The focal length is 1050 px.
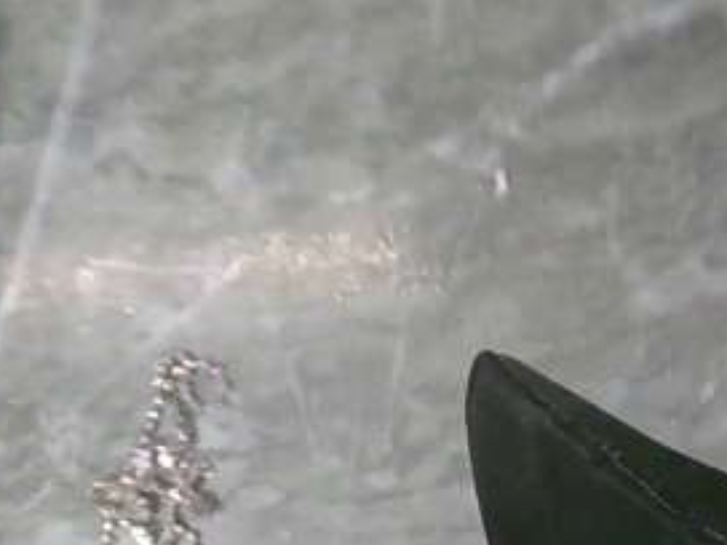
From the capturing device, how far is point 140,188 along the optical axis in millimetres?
351

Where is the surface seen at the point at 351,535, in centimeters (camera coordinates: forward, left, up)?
(32.5, 0.5, -8.0)

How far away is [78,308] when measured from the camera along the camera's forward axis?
14.01 inches

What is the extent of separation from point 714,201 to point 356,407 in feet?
0.383

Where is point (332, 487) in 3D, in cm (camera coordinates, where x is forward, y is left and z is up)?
(32.7, 1.0, -6.6)

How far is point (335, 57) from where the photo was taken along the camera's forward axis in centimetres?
33.2

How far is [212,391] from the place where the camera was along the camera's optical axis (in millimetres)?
340

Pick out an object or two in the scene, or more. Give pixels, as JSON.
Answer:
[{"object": "silver chain", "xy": [164, 463]}]

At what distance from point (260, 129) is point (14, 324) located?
0.115 metres

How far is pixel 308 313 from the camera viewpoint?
33.2cm

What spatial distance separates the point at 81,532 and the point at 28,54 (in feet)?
0.563

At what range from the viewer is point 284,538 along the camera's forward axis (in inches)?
13.02

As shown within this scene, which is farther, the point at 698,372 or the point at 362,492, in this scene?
the point at 362,492

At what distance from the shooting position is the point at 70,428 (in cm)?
35.5

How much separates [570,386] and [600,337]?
0.016 m

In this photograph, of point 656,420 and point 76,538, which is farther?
point 76,538

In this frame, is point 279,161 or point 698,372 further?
point 279,161

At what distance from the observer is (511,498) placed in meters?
0.134
